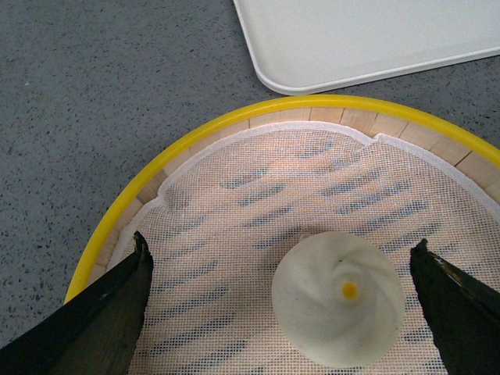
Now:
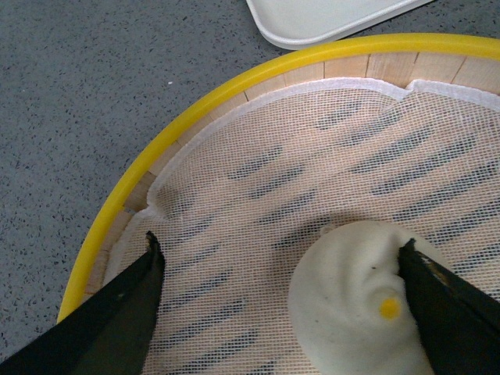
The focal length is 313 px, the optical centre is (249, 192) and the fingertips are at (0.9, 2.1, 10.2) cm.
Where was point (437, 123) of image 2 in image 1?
[392, 168]
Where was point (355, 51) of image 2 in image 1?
[335, 104]
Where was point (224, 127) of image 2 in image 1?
[231, 145]
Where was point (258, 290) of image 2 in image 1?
[243, 281]
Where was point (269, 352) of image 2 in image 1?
[247, 333]
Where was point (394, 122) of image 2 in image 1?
[361, 162]
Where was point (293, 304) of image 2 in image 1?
[276, 288]
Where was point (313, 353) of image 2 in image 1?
[291, 325]
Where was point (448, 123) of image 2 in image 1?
[400, 169]
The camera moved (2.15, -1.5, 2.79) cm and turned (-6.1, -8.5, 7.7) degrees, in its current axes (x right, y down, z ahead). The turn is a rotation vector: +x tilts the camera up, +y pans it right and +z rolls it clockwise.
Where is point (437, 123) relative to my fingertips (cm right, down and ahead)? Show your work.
In image 1: (392, 168)
Lens distortion: small
Without the rotation = (392, 168) rotated by (6.1, 8.5, -7.7) degrees = (448, 106)
Shift in y = 106 − 123 = -17 px
Pixels from centre = 106 − 192 = -86 px
Depth = (focal length × move down − pixels from centre × move ahead) ÷ shift = (313 × (-1.5) − (-86) × 2.79) ÷ (-17) = (-469.5 − (-239.94)) ÷ (-17) = -229.56 ÷ (-17) = 13.5 cm
Right of the camera = (x − centre x) × depth ÷ focal length = (437 − 249) × 13.5 ÷ 313 = 8.1 cm
Down from the camera = (y − centre y) × depth ÷ focal length = (123 − 192) × 13.5 ÷ 313 = -3.0 cm
Offset = (right, down, depth) − fingertips = (8.1, -3.0, 13.5) − (0.9, 2.1, 10.2) = (7.2, -5.1, 3.3) cm
Between the fingers? no
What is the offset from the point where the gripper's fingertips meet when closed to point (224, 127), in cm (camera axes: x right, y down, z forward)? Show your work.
In image 1: (231, 145)
Lens distortion: small
Without the rotation = (231, 145) rotated by (6.1, 8.5, -7.7) degrees = (269, 110)
Shift in x = 269 − 224 = 45 px
Pixels from centre = 269 − 249 = 20 px
Depth = (focal length × move right − pixels from centre × move ahead) ÷ shift = (313 × 2.15 − 20 × 2.79) ÷ 45 = (672.95 − 55.8) ÷ 45 = 617.15 ÷ 45 = 13.7 cm
Right of the camera = (x − centre x) × depth ÷ focal length = (224 − 249) × 13.7 ÷ 313 = -1.1 cm
Down from the camera = (y − centre y) × depth ÷ focal length = (127 − 192) × 13.7 ÷ 313 = -2.8 cm
Offset = (right, down, depth) − fingertips = (-1.1, -2.8, 13.7) − (0.9, 2.1, 10.2) = (-2.0, -4.9, 3.5) cm
Between the fingers? no
